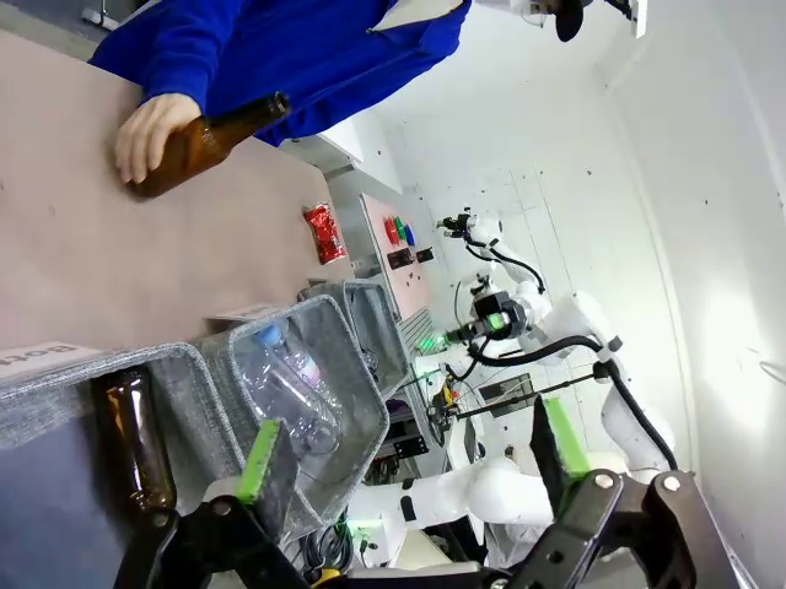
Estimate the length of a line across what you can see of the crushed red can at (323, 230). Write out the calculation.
Real size: about 12.2 cm
Opposite edges: (314, 205), (334, 260)
Apparent size = sqrt((334 - 314)^2 + (260 - 205)^2) = 59 px
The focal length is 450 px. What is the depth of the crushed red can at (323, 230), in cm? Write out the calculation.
Distance from the camera = focal length * real size / apparent size = 450 * 12.2 / 59 = 93.1 cm
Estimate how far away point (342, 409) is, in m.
0.675
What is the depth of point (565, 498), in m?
0.097
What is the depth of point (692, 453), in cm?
302.8
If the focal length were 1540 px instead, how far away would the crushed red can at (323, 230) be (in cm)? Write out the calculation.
Distance from the camera = focal length * real size / apparent size = 1540 * 12.2 / 59 = 318.4 cm
